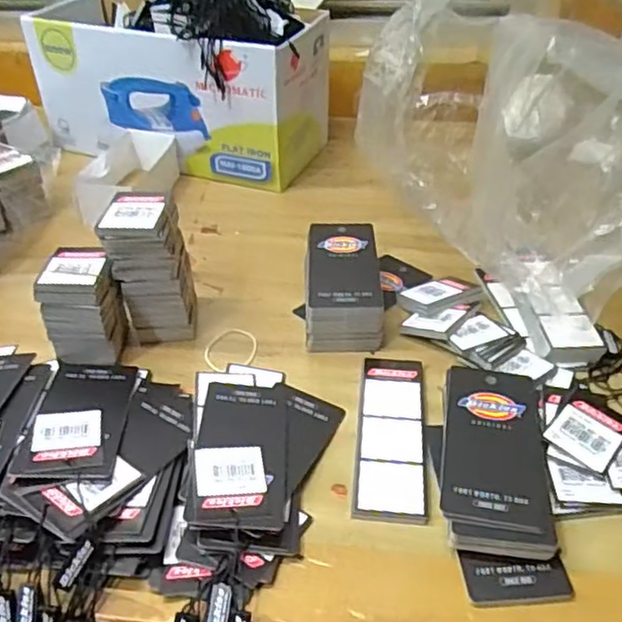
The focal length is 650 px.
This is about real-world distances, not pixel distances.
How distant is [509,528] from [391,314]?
191mm

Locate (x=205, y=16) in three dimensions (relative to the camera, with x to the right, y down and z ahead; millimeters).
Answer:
(-90, -251, 555)

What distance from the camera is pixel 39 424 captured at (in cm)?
35.2

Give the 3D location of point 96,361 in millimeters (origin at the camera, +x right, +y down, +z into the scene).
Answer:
(-140, 33, 420)

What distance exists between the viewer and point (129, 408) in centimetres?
37.7

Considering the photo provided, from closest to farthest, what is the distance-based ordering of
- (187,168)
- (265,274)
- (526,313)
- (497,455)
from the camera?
(497,455), (526,313), (265,274), (187,168)

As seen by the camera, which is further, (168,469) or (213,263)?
(213,263)

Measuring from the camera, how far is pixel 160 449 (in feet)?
1.165

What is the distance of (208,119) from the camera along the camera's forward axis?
60.5 centimetres

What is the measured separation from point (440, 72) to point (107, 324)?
0.504 m

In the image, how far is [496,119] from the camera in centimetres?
56.0

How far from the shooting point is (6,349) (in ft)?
1.380

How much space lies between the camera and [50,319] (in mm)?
407

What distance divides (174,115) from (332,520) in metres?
0.431

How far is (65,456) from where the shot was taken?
332 millimetres

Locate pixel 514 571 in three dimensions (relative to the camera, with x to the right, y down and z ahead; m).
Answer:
(0.098, 0.125, 0.310)

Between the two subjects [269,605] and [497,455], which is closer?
[269,605]

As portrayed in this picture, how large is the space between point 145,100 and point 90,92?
61 millimetres

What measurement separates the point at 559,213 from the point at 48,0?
22.05 inches

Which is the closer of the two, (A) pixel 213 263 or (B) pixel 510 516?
(B) pixel 510 516

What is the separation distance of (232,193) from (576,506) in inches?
16.76

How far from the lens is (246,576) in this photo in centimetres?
30.7

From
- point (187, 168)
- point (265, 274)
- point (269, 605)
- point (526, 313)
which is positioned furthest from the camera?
point (187, 168)
